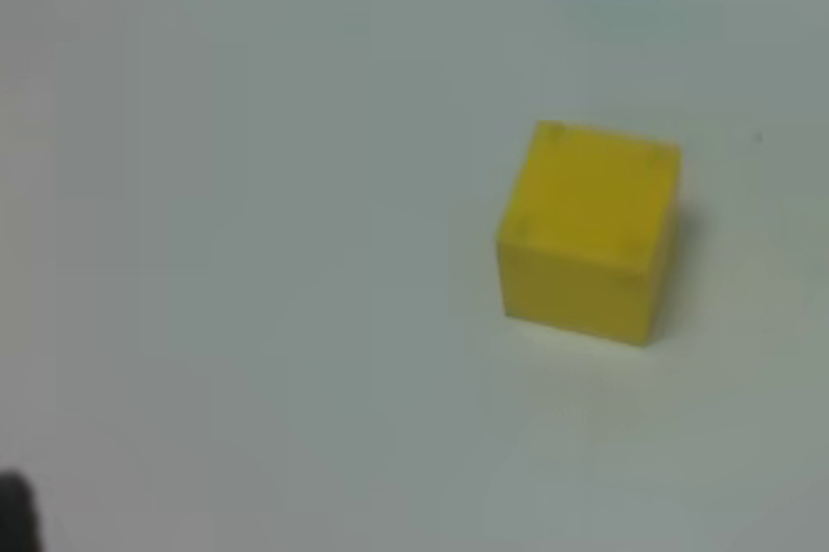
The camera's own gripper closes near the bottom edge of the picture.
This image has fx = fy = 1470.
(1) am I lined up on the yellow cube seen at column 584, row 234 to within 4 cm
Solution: No.
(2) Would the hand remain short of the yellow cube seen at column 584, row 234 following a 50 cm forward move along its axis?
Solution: No.
